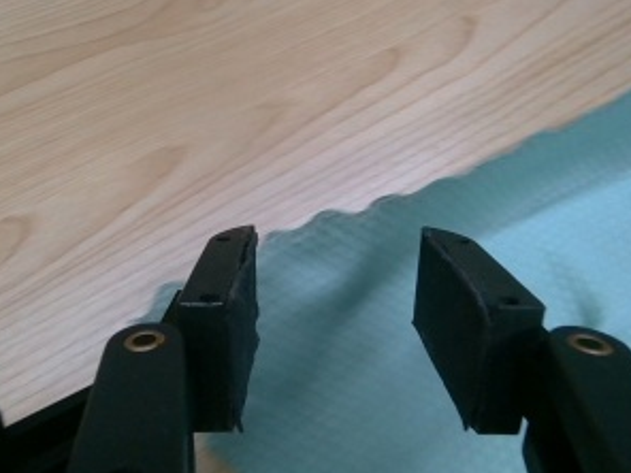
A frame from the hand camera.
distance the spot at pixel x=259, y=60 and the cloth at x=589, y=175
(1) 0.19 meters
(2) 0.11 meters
(2)
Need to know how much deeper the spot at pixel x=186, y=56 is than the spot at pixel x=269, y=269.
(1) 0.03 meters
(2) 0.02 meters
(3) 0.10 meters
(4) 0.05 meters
(1)
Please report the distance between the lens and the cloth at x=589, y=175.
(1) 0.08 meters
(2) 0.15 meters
(2)
